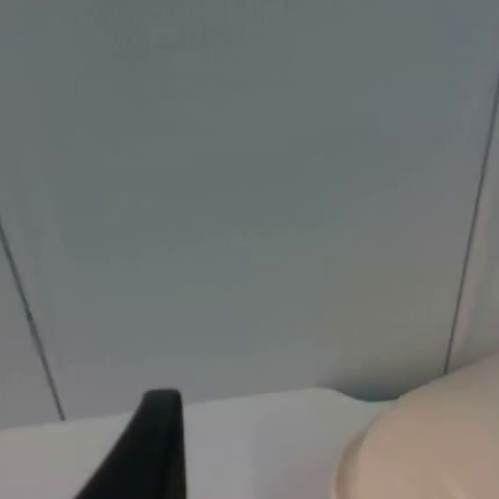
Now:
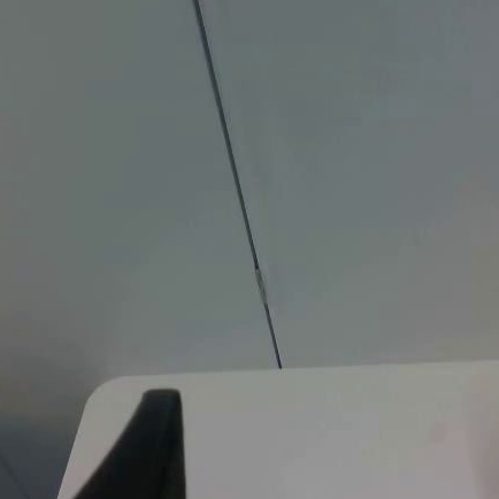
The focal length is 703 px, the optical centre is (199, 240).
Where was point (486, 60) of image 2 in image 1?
[240, 106]
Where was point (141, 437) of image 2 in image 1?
on the gripper
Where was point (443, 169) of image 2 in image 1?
[208, 210]
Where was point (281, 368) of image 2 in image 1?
[64, 419]
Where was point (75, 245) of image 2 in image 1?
out of view
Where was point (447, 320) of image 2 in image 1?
[224, 356]
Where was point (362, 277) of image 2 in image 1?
[140, 319]
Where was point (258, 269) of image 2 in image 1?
[30, 317]
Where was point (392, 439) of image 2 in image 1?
hidden
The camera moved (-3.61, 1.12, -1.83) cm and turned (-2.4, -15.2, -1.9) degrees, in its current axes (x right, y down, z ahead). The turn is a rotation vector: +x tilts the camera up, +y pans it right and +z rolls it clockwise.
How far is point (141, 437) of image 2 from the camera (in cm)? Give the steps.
In image 1: it moves with the camera, so can't triangulate
Depth by eye ~ 9.6 cm
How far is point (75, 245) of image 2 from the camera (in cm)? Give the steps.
In image 1: out of view, so can't triangulate
Depth by eye ~ 65.9 cm
